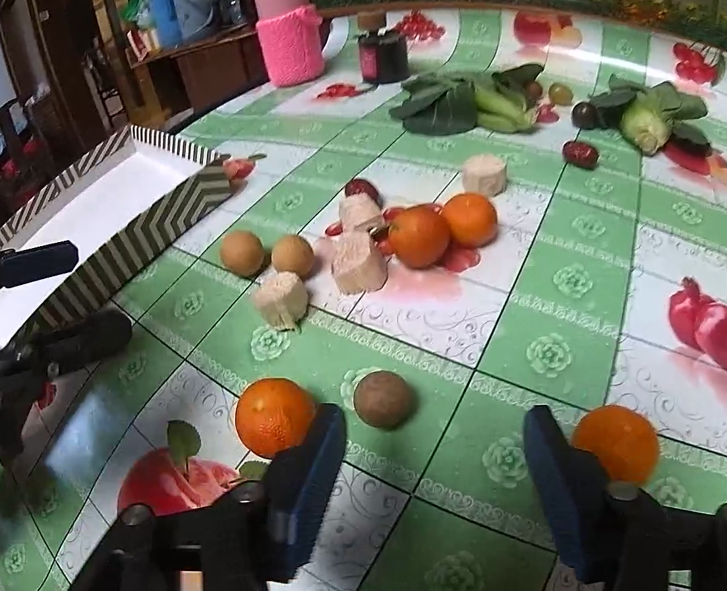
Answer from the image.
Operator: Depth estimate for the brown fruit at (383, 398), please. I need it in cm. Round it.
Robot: 15
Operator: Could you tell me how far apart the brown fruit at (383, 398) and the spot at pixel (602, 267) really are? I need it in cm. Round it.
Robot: 14
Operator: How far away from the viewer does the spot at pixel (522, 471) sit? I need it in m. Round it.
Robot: 0.13
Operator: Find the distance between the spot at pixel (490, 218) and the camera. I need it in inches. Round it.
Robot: 8
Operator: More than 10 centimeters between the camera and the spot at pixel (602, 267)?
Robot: Yes.
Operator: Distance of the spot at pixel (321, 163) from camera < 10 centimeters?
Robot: No.
